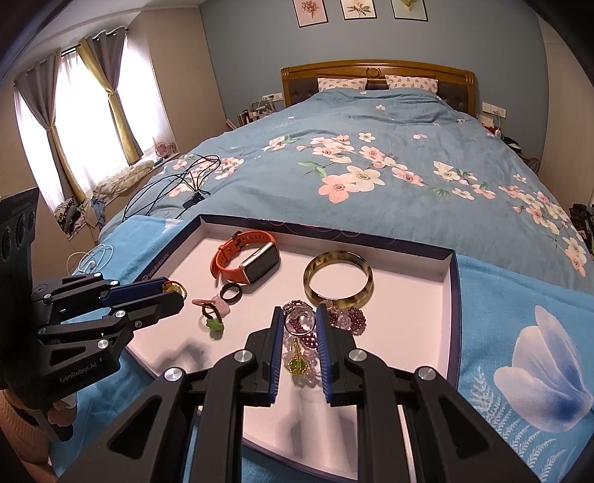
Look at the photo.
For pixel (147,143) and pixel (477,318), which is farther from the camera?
pixel (147,143)
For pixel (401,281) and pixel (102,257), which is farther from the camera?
pixel (102,257)
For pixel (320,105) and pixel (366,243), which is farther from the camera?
pixel (320,105)
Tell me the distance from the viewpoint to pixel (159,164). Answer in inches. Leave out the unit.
75
